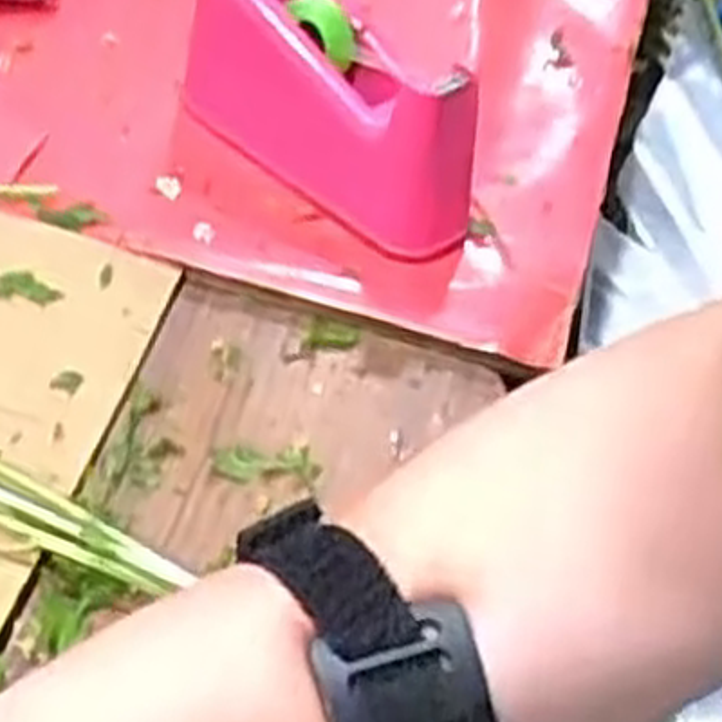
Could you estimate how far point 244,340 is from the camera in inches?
29.25

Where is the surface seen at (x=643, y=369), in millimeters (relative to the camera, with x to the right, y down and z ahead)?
(68, 2, 331)

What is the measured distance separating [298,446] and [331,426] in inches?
0.86

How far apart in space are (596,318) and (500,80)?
21.2 cm

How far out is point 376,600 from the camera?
0.30 m

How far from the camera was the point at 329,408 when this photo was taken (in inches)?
28.41

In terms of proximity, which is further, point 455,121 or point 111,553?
point 455,121

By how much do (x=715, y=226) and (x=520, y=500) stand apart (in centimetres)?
87.9

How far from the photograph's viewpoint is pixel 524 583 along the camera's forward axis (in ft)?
1.00

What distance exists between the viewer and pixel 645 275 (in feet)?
3.69

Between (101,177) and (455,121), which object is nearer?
(455,121)

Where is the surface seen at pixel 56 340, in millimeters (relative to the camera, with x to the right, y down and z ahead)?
(-160, -11, 719)

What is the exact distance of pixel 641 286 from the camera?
111.6 cm

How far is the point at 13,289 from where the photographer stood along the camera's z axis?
0.74 meters

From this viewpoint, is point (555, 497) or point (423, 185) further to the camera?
point (423, 185)

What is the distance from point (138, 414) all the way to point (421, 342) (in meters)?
0.16

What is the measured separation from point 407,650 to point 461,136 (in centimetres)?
48.8

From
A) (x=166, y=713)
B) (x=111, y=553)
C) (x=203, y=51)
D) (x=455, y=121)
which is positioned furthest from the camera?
(x=203, y=51)

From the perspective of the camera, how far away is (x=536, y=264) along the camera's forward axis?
0.81 meters

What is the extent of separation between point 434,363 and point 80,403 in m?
0.19

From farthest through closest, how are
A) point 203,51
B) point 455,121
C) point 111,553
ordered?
point 203,51, point 455,121, point 111,553

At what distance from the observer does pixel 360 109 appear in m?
0.76

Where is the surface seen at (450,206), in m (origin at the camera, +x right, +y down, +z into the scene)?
(0.050, -0.086, 0.765)
